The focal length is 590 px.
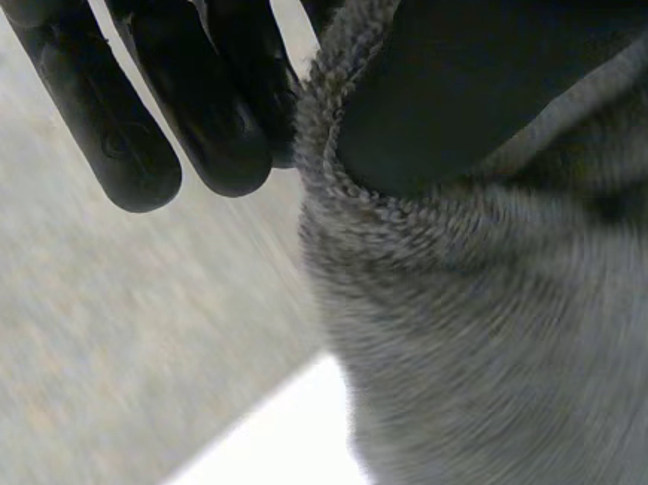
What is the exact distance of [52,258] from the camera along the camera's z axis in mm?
616

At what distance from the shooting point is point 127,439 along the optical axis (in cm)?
65.6

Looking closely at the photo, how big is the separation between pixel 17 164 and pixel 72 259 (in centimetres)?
11.6

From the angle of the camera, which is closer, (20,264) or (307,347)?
(20,264)

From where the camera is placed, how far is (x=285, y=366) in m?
0.72

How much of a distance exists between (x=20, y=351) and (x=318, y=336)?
33.7cm

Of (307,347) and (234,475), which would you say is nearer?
(234,475)

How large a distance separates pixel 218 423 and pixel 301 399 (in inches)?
4.25

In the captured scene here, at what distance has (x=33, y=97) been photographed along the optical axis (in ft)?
1.96

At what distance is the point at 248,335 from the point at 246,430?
107mm

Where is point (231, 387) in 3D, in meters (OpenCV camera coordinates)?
(-0.110, 0.171, 0.699)

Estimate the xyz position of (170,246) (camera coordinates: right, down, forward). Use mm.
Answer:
(-176, 4, 664)

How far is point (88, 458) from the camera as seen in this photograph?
25.22 inches

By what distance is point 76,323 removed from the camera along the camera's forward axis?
629 millimetres

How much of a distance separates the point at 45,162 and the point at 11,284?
133 millimetres

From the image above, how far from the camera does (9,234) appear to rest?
598mm

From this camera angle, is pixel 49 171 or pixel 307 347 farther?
pixel 307 347

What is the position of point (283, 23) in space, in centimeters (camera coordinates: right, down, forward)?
(-5.0, -27.0, 70.0)

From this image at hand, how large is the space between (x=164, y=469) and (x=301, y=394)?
0.582 ft

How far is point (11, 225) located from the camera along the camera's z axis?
1.961 ft

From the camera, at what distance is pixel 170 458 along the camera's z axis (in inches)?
26.57
